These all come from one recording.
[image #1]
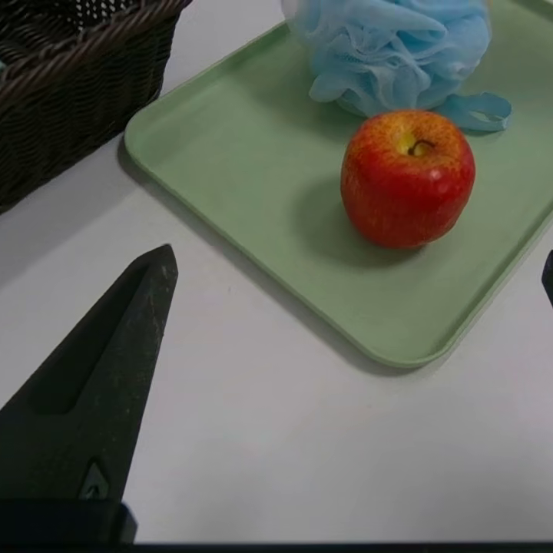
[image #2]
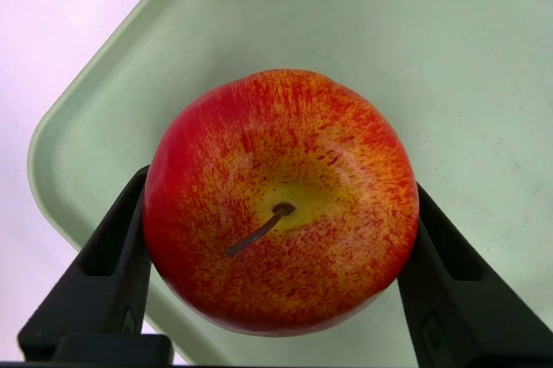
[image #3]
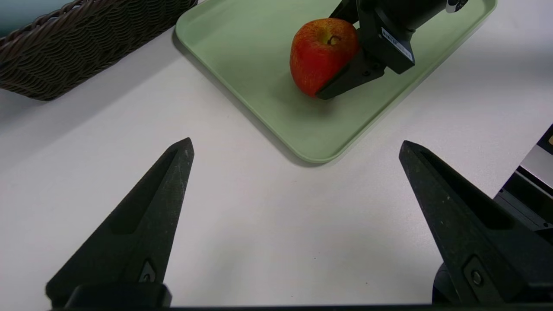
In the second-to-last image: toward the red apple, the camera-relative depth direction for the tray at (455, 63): closer
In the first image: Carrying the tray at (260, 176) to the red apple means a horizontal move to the right in the frame.
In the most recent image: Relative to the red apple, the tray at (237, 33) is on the left in the image.
